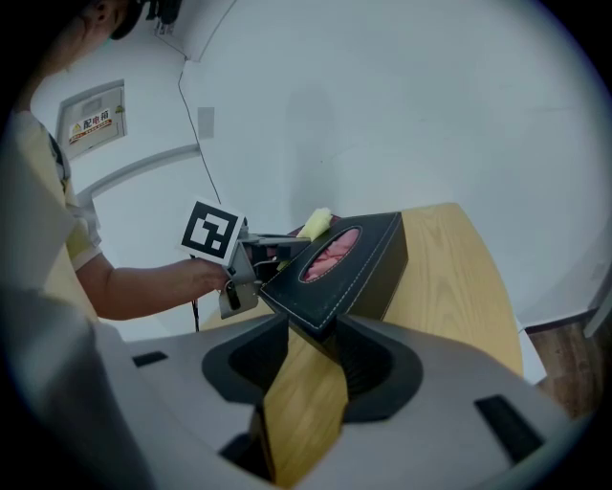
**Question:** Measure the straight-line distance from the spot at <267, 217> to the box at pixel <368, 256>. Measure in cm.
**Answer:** 70

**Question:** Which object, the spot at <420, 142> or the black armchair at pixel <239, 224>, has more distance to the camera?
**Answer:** No black armchair visible.

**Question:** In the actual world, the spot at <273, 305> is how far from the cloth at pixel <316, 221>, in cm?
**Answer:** 16

